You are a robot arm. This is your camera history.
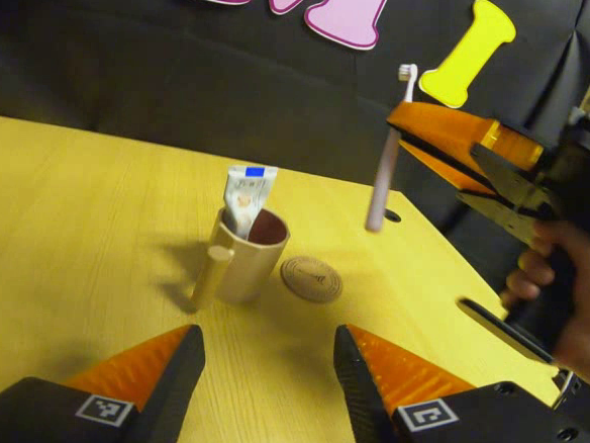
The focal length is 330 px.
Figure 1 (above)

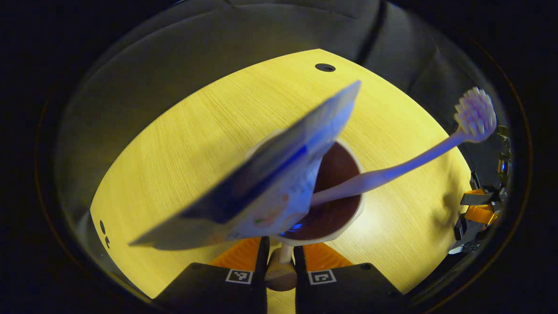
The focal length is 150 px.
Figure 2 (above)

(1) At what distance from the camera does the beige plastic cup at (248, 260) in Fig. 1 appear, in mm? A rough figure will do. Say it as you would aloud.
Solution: three hundred five millimetres
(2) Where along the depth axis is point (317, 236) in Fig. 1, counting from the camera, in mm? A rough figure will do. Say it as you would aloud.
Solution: five hundred thirty-three millimetres
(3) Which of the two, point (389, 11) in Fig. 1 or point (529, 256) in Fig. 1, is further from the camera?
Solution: point (389, 11) in Fig. 1
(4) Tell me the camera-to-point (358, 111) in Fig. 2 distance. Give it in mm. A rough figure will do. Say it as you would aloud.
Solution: two hundred fifty-eight millimetres
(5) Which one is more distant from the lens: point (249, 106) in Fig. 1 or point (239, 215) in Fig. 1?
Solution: point (249, 106) in Fig. 1
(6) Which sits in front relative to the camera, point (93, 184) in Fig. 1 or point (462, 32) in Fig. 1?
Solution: point (93, 184) in Fig. 1
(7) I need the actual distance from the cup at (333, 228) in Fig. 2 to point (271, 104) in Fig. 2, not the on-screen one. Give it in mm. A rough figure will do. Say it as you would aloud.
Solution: two hundred forty-nine millimetres
